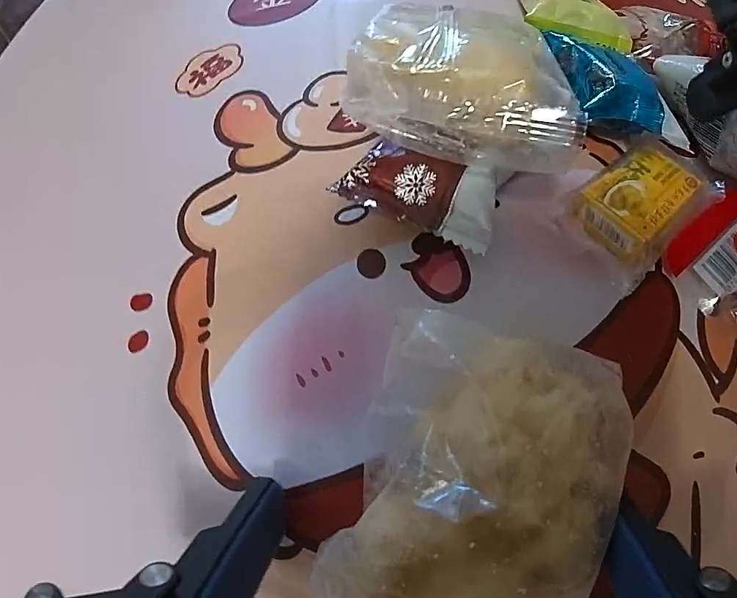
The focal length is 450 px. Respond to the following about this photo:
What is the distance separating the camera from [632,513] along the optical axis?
8.0cm

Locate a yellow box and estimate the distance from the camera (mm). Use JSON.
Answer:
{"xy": [643, 201], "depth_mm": 119}

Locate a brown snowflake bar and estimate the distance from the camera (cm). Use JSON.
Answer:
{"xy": [405, 187], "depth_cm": 13.1}

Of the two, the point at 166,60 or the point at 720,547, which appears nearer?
the point at 720,547

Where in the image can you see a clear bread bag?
(456, 85)

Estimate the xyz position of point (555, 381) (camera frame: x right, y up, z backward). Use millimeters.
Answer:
(39, -17, -88)

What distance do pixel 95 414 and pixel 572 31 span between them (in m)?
0.24

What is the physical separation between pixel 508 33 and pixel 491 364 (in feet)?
0.34

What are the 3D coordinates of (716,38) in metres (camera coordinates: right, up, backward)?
(0.156, 0.137, -0.140)

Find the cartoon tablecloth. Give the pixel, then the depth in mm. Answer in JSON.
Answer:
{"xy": [69, 238], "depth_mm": 163}

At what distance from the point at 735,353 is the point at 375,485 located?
0.13 m

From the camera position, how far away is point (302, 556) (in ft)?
0.36

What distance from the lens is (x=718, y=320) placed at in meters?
0.12

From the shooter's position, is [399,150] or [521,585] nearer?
[521,585]

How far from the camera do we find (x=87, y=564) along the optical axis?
0.372 feet

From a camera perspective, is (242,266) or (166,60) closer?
(242,266)

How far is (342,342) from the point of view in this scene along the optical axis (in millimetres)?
131

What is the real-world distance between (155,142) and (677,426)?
0.23m

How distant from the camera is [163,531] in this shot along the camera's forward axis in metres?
0.12

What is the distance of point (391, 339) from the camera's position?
0.13 meters

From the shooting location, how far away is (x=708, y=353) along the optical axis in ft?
0.39
